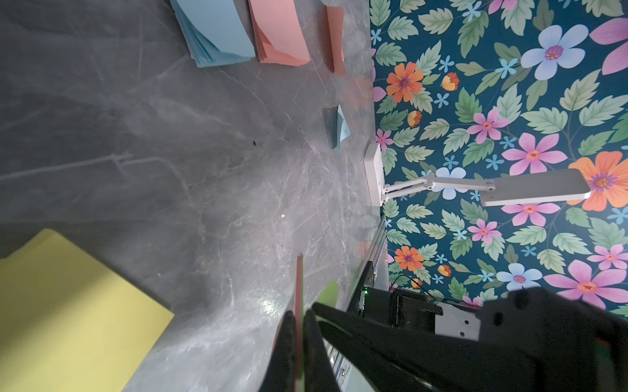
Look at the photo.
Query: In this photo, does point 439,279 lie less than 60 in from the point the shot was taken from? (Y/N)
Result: Y
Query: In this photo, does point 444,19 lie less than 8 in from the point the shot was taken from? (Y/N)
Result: N
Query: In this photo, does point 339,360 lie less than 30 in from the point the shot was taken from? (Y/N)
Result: Y
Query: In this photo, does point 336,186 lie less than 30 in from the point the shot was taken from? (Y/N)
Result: Y
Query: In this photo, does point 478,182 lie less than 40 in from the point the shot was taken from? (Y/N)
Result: Y
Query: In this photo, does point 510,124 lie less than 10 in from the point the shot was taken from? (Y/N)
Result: N
